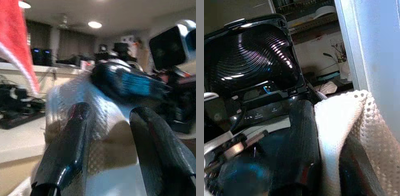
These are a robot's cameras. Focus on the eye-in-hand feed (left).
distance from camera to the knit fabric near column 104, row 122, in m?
0.100 m
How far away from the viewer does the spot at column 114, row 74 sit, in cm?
10.9 cm
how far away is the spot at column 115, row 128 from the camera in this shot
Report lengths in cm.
10.1 cm
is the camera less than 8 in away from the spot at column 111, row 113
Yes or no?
yes
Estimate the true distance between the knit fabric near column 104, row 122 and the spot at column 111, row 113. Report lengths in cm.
0.8 cm
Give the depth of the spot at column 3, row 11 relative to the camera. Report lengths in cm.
26.9 cm
